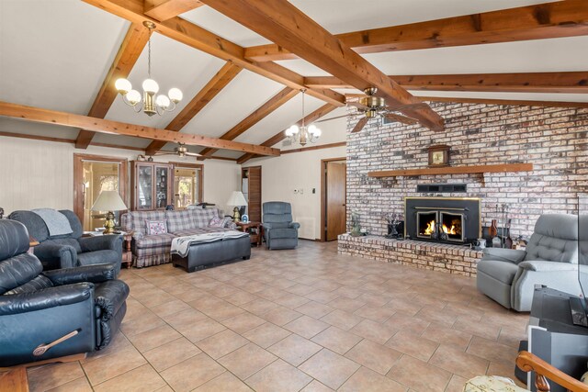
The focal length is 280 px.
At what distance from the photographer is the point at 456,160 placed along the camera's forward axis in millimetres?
5074

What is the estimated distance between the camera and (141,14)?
305 centimetres

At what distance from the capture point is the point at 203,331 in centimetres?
265

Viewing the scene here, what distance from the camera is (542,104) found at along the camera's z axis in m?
4.06

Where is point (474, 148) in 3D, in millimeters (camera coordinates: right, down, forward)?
(3092, -818, 4852)

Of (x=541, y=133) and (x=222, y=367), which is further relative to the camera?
(x=541, y=133)

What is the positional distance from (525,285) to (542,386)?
7.15 ft

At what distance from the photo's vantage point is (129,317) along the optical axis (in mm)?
2951

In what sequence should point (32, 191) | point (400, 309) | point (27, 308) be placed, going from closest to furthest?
1. point (27, 308)
2. point (400, 309)
3. point (32, 191)

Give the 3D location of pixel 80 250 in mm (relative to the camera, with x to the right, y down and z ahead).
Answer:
(-3128, 794, 4148)

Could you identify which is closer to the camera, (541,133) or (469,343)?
(469,343)

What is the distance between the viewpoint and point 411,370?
2.09m

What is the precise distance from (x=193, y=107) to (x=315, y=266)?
154 inches

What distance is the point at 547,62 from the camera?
2.76 m

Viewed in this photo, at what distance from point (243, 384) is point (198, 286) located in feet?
7.18

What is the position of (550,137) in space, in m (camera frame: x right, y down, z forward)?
(3.76, -0.86, 4.15)

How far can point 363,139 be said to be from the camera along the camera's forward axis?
20.8 feet

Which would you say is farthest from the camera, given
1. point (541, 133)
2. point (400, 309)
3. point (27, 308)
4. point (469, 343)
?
point (541, 133)

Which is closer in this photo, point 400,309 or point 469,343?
point 469,343

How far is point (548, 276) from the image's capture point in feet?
9.60

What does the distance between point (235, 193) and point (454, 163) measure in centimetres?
461

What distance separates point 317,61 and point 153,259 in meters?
4.35

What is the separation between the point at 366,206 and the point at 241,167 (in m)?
5.15
